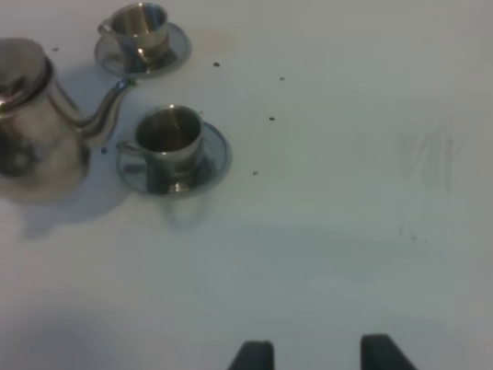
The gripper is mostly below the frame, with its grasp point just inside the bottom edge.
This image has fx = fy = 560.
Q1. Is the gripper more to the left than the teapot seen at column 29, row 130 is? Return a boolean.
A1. false

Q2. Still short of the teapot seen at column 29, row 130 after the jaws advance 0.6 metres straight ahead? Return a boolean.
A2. false

